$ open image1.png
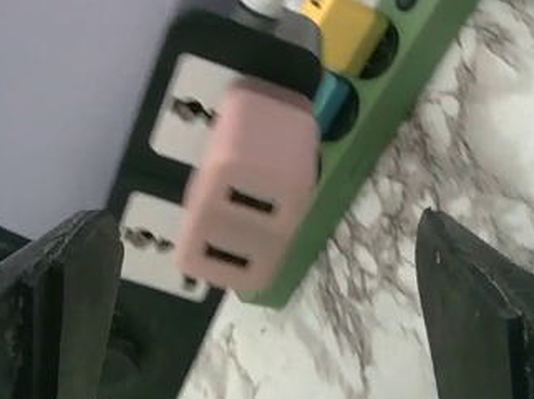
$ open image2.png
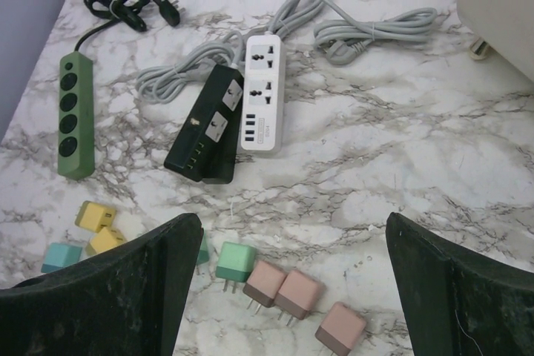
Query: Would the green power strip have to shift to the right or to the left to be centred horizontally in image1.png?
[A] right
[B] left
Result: B
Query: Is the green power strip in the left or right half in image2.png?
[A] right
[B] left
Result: B
